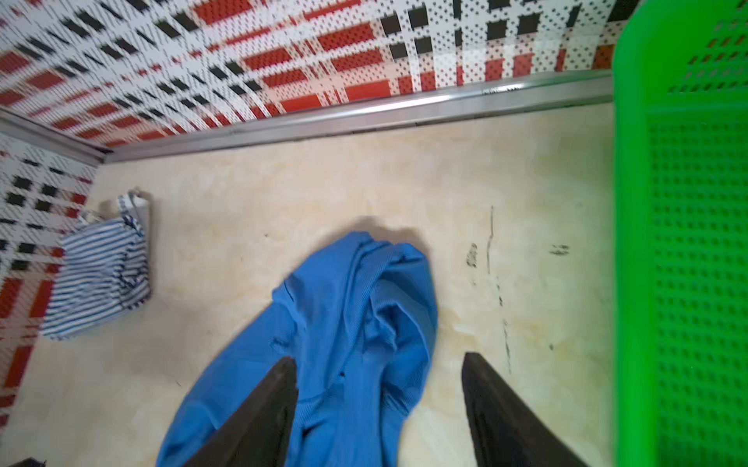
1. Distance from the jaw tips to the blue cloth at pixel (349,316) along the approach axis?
13.5 cm
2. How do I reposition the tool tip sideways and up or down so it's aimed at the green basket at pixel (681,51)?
right: 22.8 cm, then up: 11.1 cm
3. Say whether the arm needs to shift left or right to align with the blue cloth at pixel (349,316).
left
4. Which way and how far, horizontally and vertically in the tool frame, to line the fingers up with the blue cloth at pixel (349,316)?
left: 2.6 cm, then down: 10.4 cm
